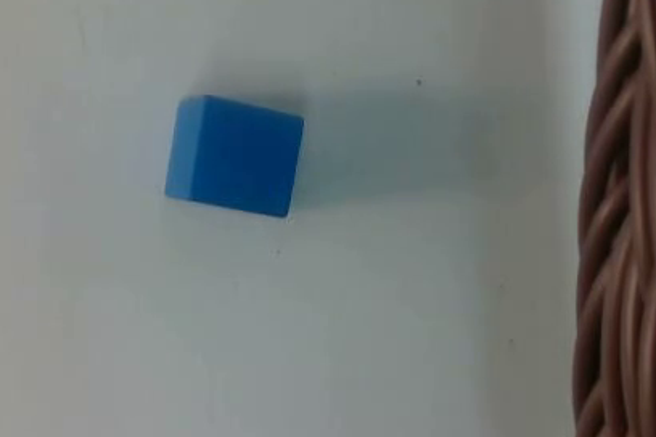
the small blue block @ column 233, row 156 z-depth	26.7cm
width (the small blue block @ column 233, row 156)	3.7cm
